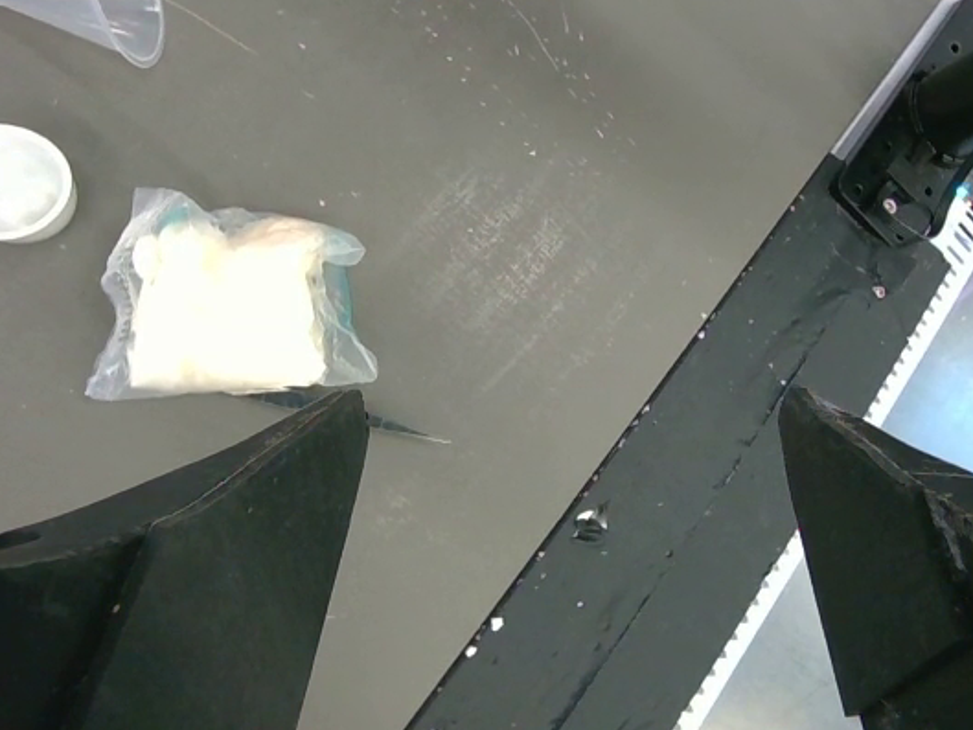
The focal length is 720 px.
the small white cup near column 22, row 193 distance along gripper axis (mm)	131
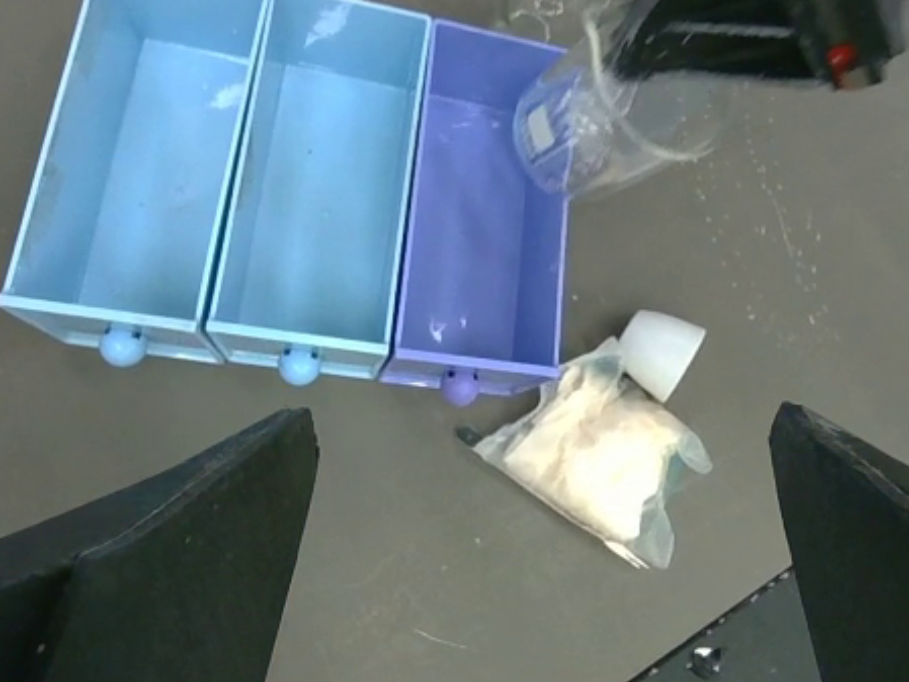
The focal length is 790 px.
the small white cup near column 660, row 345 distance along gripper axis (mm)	177
